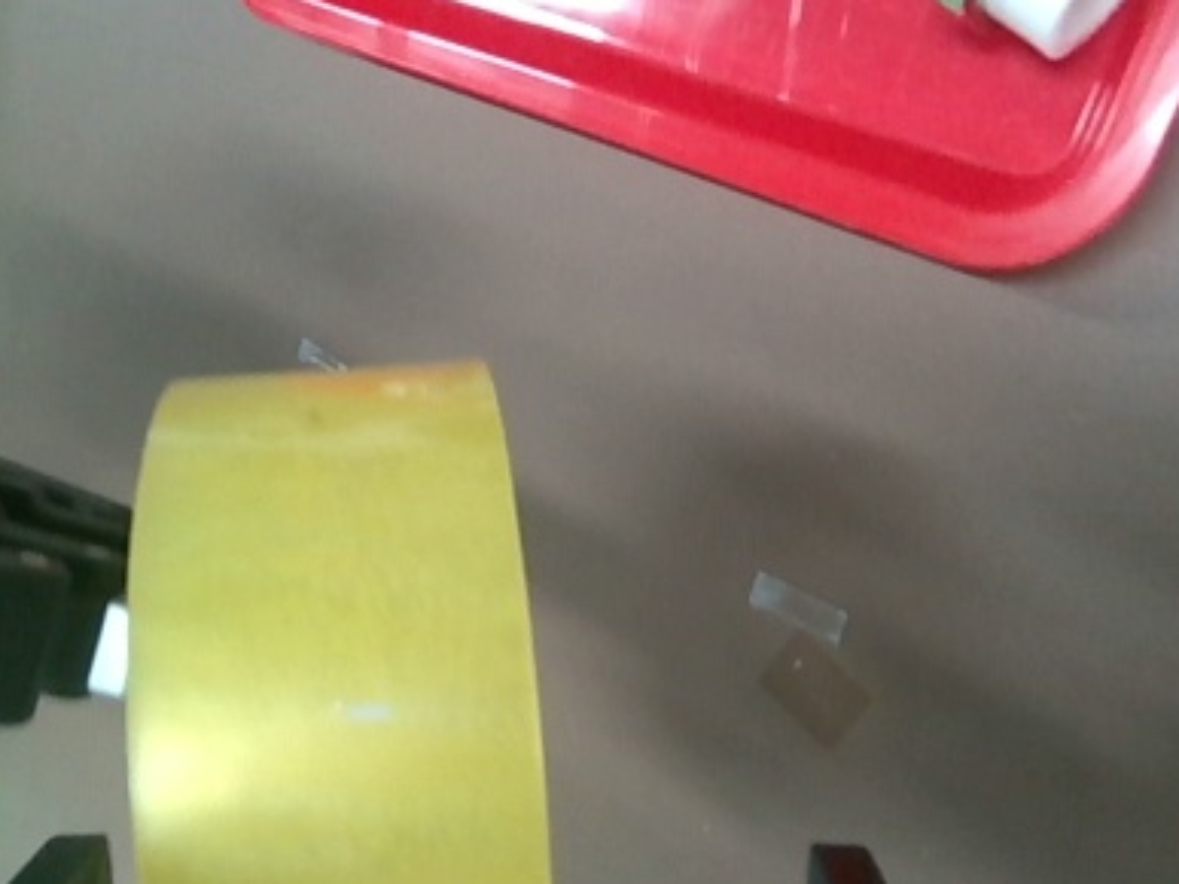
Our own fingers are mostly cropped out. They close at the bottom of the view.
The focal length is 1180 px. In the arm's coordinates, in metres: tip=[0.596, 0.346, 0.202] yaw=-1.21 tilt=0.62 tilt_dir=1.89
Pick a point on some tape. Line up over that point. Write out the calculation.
Tape: at (336, 733)
Spot straight below the gripper: (472, 869)
Offset right in the picture ~ -0.010 m
Offset up in the picture ~ 0.023 m
Picture right, in the arm's axes = (cos(yaw), sin(yaw)) = (cos(-1.21), sin(-1.21)) = (0.353, -0.936)
Picture up, in the arm's axes = (-sin(yaw), cos(yaw)) = (0.936, 0.353)
Move = offset right * picture right + offset up * picture up = -0.010 * (0.353, -0.936) + 0.023 * (0.936, 0.353) = (0.018, 0.017) m
Target = tip + move = (0.596, 0.346) + (0.018, 0.017) = (0.614, 0.363) m
Length of the move = sqrt(0.018**2 + 0.017**2) = 0.025 m
Already lined up (within 0.02 m)? 0.025 >= 0.02, so no
